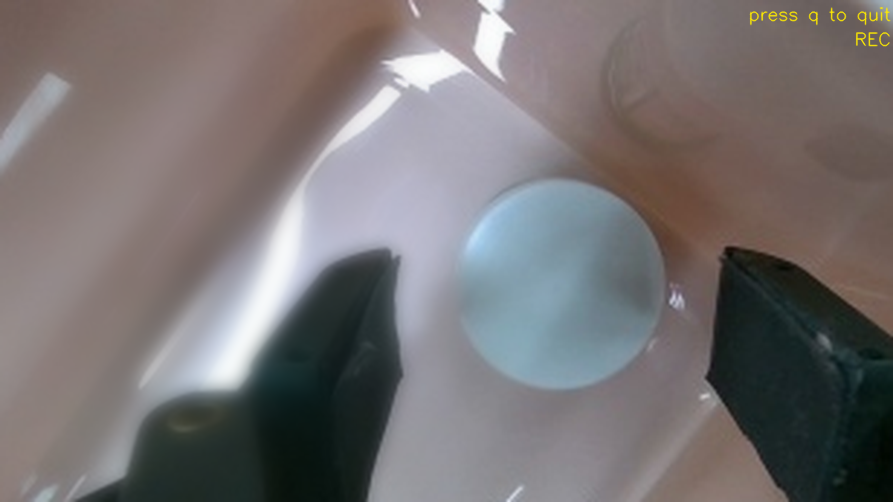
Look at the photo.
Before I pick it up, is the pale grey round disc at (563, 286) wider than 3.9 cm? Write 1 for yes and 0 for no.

1

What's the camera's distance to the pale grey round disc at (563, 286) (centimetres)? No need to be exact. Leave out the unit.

17

